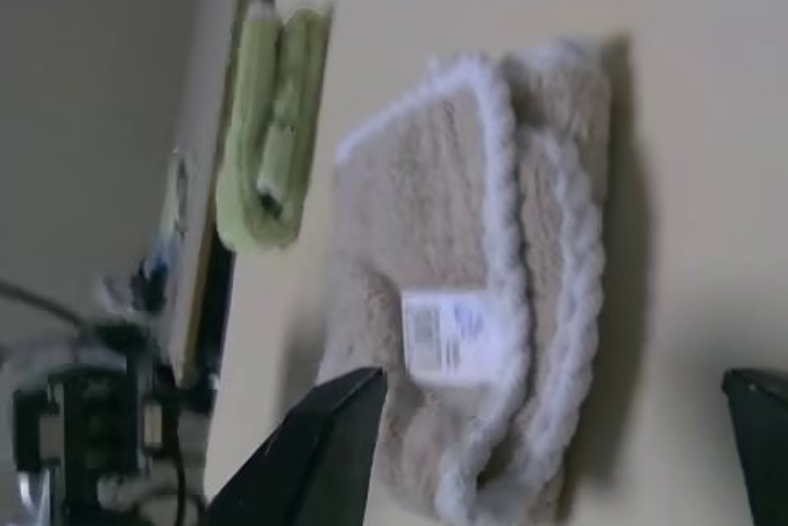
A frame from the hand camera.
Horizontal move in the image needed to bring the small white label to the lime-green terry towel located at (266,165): left.
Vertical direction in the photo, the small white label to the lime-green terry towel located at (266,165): up.
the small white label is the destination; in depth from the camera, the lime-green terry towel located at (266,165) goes closer
